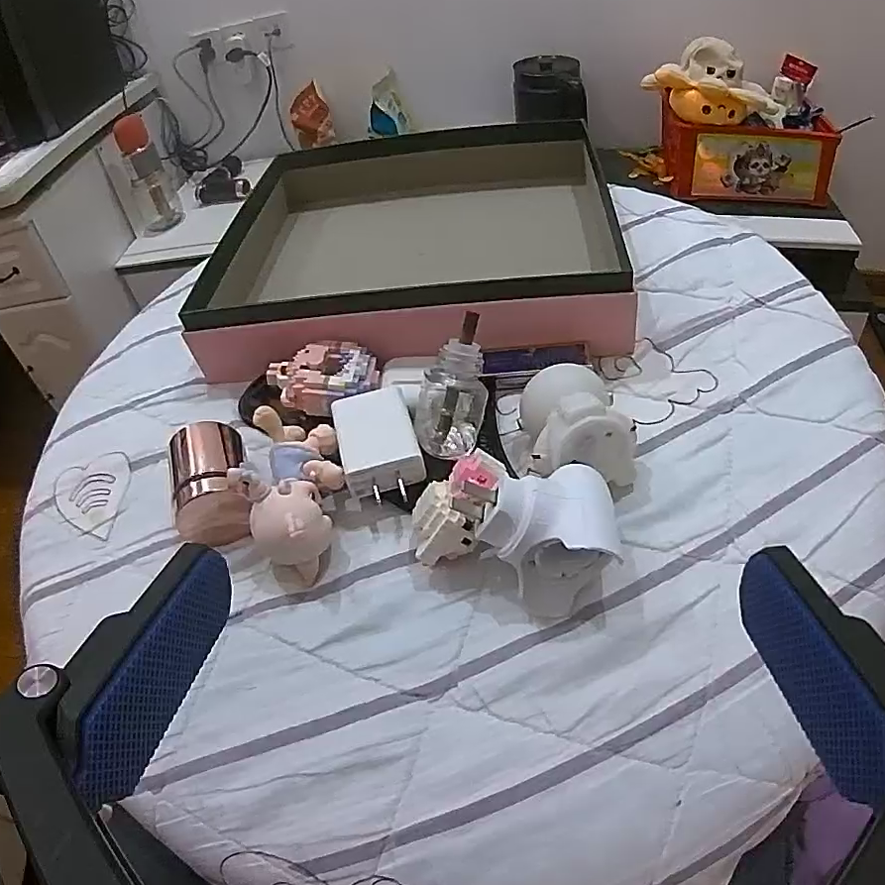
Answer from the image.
Would the white charger go between two walls 2 centimetres apart?
Nope.
Which is at less depth: the white charger or the cluttered round table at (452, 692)?
The cluttered round table.
I need to know which is nearer the camera, the pink-sided box or the block-built toy.
The block-built toy.
Say the depth of the copper-coloured tin.
About 28.2 centimetres.
If I drew a straight line from the cluttered round table to the pig figurine at (288, 523), how long would it be?
About 10.5 centimetres.
